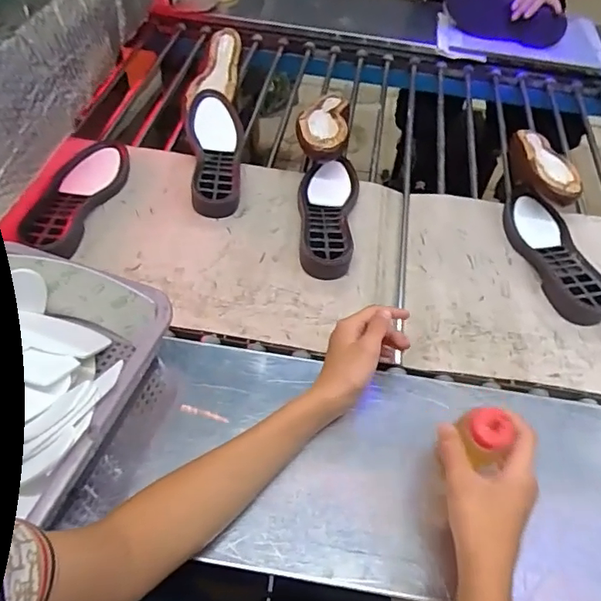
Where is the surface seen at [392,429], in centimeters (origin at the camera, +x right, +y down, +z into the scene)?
(10.0, 14.0, 55.6)

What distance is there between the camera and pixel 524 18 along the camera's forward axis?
3.495ft

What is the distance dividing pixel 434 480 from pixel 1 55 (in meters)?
0.647

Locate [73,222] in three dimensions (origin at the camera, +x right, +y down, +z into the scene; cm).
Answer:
(-31.0, -10.7, 70.2)

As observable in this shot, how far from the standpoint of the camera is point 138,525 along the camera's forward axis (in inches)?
16.36

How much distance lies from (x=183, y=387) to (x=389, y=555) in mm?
272

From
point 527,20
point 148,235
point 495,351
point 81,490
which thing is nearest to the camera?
point 81,490

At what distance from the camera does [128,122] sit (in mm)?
1141

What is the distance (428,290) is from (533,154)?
294mm

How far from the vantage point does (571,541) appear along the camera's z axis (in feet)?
1.641

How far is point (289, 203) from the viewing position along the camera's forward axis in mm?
793

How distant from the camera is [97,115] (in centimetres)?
103.8

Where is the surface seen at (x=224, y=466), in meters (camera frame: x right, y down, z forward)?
(-0.068, 0.148, 0.458)

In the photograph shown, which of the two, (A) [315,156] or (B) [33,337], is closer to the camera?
(B) [33,337]

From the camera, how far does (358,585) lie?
1.507ft

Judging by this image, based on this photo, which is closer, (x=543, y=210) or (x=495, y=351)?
(x=495, y=351)

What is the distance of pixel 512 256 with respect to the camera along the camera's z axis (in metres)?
0.774

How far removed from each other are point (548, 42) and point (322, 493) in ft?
3.470

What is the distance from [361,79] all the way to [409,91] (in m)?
0.113

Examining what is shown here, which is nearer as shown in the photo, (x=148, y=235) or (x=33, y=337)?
(x=33, y=337)

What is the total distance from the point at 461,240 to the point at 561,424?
31.9 centimetres

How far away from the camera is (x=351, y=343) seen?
543mm

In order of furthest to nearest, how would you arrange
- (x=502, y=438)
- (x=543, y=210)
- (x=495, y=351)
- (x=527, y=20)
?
(x=527, y=20)
(x=543, y=210)
(x=495, y=351)
(x=502, y=438)
